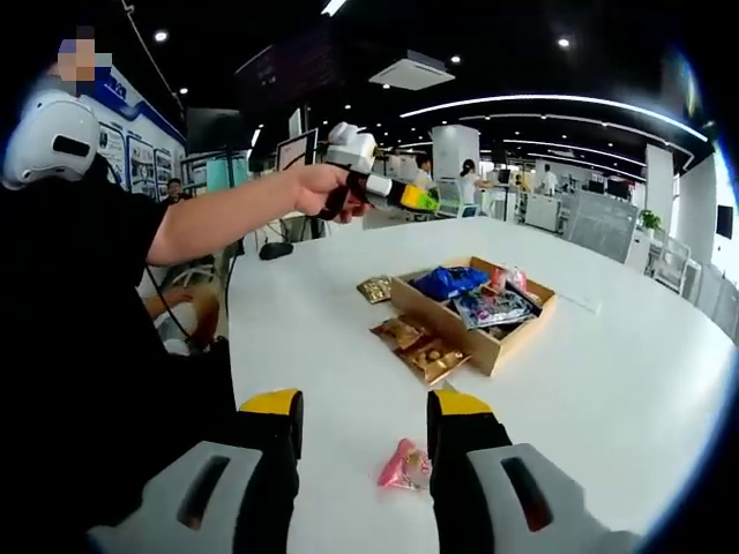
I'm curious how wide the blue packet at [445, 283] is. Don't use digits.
Thirty-eight millimetres

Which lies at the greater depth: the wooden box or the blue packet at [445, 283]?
The blue packet

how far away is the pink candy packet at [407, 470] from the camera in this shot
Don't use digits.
One hundred thirty-five millimetres

